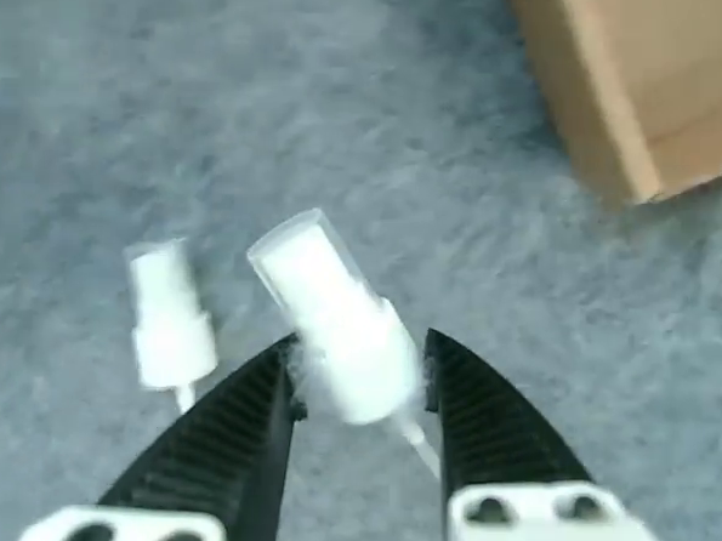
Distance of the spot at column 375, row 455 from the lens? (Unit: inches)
~7.4 inches.
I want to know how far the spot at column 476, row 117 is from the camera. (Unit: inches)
~6.0 inches.
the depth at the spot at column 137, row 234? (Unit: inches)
~6.6 inches.
